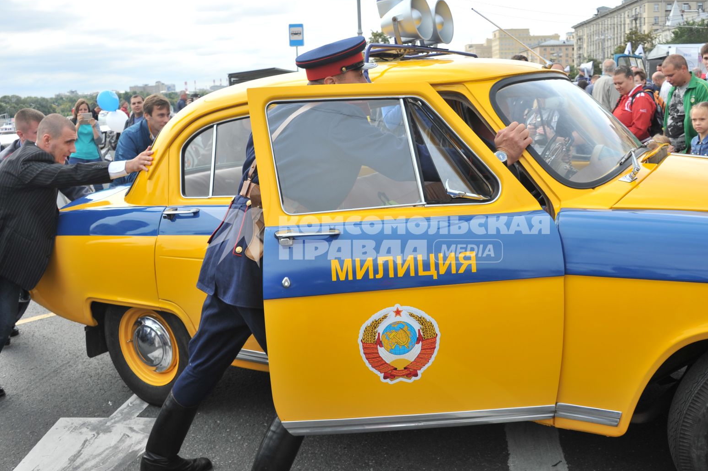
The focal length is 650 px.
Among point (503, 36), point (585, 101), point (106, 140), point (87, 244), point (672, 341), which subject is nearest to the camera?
point (672, 341)

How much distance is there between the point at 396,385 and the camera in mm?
2698

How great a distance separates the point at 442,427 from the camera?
116 inches

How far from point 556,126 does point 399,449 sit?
1.82 meters

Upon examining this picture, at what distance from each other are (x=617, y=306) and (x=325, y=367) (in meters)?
1.18

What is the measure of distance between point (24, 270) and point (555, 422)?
3.34 metres

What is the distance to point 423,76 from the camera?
304 cm

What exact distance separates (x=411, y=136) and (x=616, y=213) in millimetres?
898

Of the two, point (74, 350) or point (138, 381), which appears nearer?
point (138, 381)

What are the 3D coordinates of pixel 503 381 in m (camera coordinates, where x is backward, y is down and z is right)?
(-2.66, 0.60, 0.61)

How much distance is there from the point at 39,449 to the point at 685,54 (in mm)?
27956

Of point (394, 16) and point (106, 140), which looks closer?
point (394, 16)

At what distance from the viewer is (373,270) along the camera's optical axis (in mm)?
2625

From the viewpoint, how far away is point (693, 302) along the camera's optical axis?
7.88 ft

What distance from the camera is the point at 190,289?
12.1 feet

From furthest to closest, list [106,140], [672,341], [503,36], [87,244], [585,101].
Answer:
[106,140] → [503,36] → [87,244] → [585,101] → [672,341]

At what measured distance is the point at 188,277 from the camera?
367 centimetres

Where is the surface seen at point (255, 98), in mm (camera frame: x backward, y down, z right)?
(-2739, -570, -408)

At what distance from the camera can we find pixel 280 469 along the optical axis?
285 centimetres

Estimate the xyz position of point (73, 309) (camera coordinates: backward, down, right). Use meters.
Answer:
(-4.16, 0.46, -1.76)

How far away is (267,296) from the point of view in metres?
2.65

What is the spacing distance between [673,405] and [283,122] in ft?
6.54

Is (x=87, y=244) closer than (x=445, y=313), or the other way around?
(x=445, y=313)
